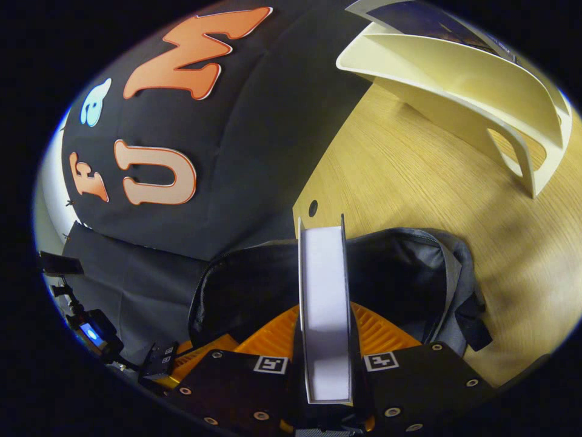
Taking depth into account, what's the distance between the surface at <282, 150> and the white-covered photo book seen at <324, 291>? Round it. 51 cm
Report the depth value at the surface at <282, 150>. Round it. 55 cm
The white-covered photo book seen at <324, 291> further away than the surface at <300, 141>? nope
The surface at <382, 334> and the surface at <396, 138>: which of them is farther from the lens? the surface at <396, 138>
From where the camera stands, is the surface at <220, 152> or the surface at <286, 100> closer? the surface at <286, 100>
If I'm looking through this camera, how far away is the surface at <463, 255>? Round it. 14 cm
